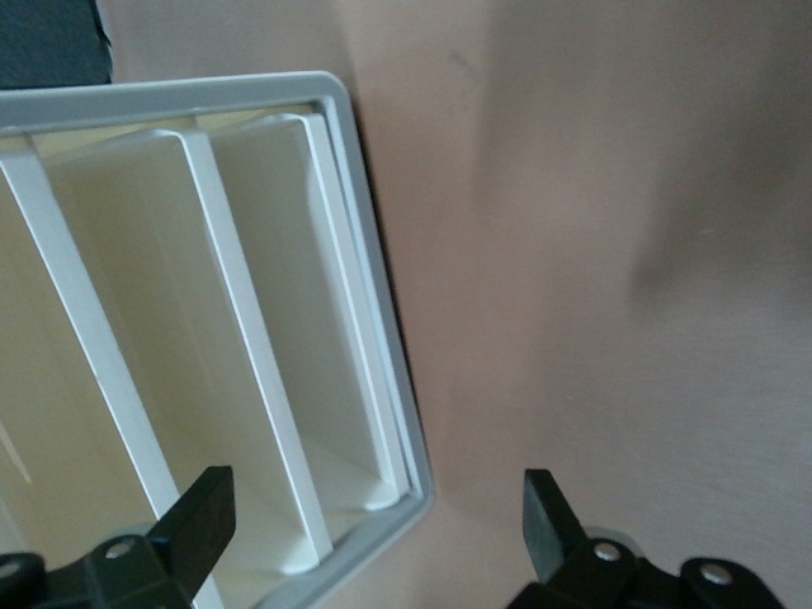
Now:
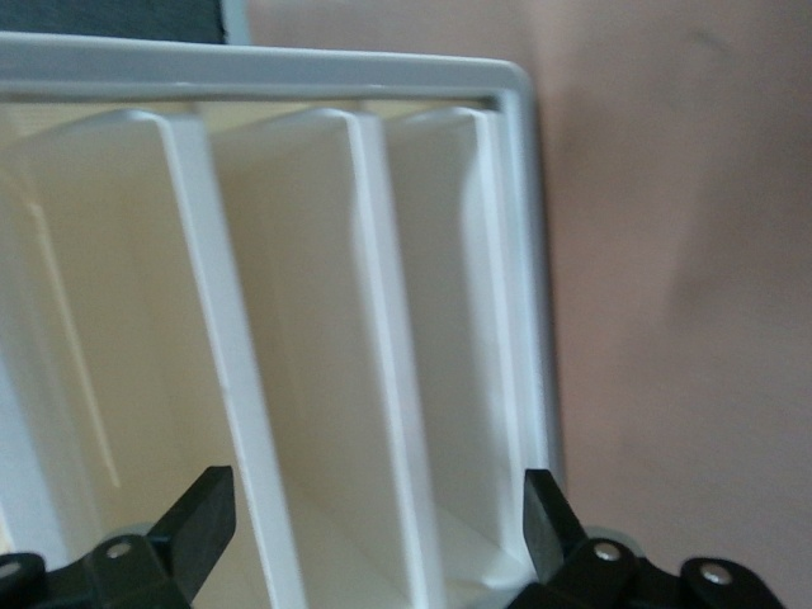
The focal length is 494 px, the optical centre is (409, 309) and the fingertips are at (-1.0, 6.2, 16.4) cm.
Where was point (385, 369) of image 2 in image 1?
[244, 343]
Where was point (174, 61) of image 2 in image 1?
[1, 109]
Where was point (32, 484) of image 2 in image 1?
out of view
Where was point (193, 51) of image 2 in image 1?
[14, 97]
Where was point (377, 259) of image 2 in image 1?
[223, 253]
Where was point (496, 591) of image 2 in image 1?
[375, 513]
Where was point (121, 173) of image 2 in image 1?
out of view
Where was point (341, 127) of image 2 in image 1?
[176, 142]
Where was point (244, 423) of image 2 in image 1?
[117, 403]
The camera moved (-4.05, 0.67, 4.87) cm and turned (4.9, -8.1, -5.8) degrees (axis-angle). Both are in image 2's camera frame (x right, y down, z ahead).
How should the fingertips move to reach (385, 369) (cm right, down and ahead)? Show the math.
Match in image 1: (244, 343)
Lens distortion: small
Corrected for the turn = (244, 343) rotated by (-4.9, 8.1, 5.8) degrees = (313, 371)
Shift in x = 313 - 385 = -72 px
Pixels from centre = 313 - 409 = -96 px
Depth = (focal length × move right - pixels from centre × move ahead) / shift = (494 × (-4.05) - (-96) × 4.87) / (-72) = (-2000.7 - (-467.52)) / (-72) = -1533.18 / (-72) = 21.3 cm
Right of the camera = (x - centre x) × depth / focal length = (385 - 409) × 21.3 / 494 = -1.0 cm
Down from the camera = (y - centre y) × depth / focal length = (369 - 309) × 21.3 / 494 = 2.6 cm
From the fingertips = (right, down, depth) - fingertips = (-1.0, 2.6, 21.3) - (-1.0, 6.2, 16.4) = (0.0, -3.6, 4.9) cm
Between the fingers? no
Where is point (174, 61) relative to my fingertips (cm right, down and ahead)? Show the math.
Match in image 1: (1, 109)
Lens distortion: small
Corrected for the turn = (1, 109) rotated by (-4.9, 8.1, 5.8) degrees = (134, 141)
Shift in y = 141 - 61 = 80 px
Pixels from centre = 141 - 309 = -168 px
Depth = (focal length × move down - pixels from centre × move ahead) / shift = (494 × 0.67 - (-168) × 4.87) / 80 = (330.98 - (-818.16)) / 80 = 1149.14 / 80 = 14.4 cm
Right of the camera ≈ -7.0 cm
Down from the camera ≈ -7.3 cm
From the fingertips = (right, down, depth) - fingertips = (-7.0, -7.3, 14.4) - (-1.0, 6.2, 16.4) = (-6.0, -13.5, -2.0) cm
Between the fingers? no
